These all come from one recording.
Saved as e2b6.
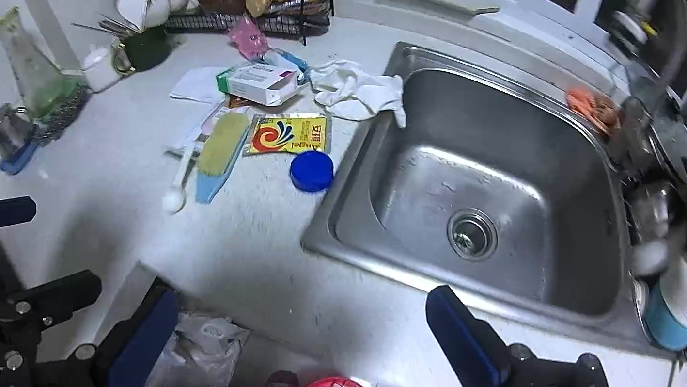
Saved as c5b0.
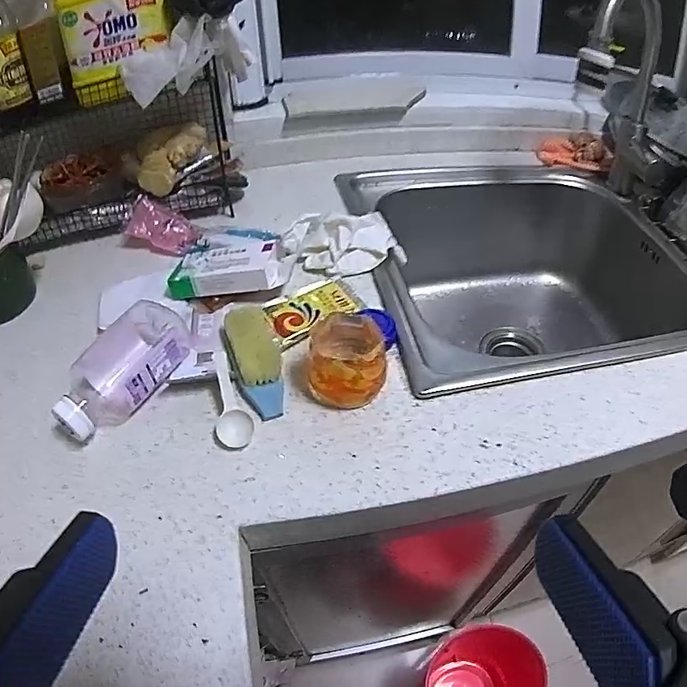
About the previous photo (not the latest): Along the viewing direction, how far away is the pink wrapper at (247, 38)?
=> 41.6 cm
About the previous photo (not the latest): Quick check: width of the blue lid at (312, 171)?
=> 4.2 cm
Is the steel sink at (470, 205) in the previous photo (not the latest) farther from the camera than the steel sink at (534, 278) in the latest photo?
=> No
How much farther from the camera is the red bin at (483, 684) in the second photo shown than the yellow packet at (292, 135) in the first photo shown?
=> 45.2 cm
